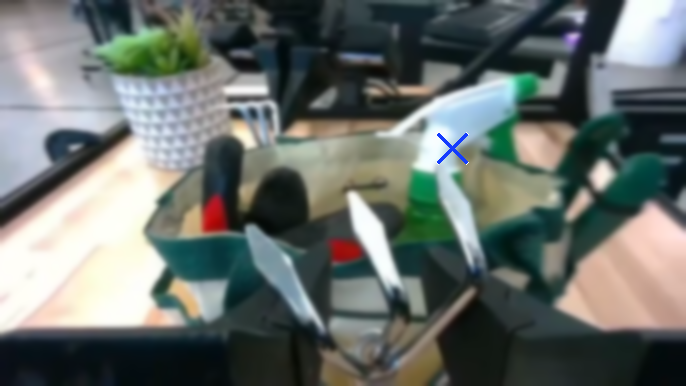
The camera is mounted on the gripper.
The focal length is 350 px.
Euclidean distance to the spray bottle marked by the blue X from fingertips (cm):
10.8
